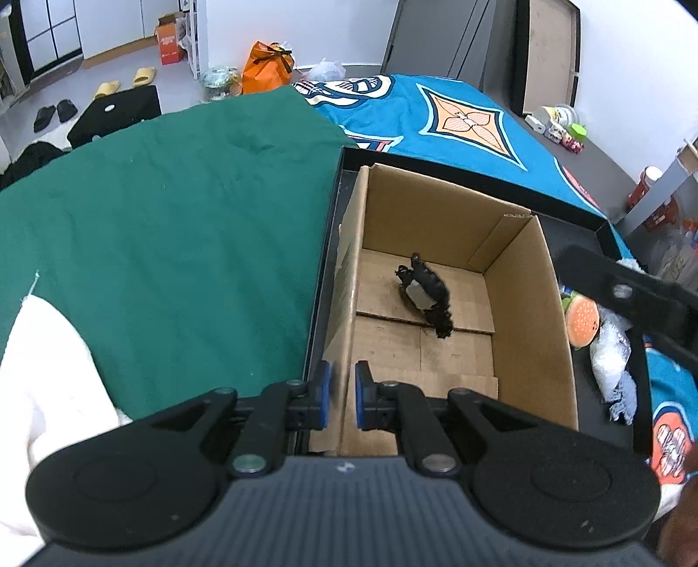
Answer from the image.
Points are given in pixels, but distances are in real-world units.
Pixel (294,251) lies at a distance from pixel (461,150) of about 30.7 cm.
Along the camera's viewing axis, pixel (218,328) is 25.2 cm out.
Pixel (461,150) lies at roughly 42.7 cm from the camera.
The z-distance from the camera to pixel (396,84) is 48.7 cm.
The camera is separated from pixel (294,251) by 29.9 cm.
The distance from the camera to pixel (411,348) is 24.6 cm.
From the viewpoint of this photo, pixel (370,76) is 142.8 cm away.
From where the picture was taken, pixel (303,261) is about 29.5 cm away.
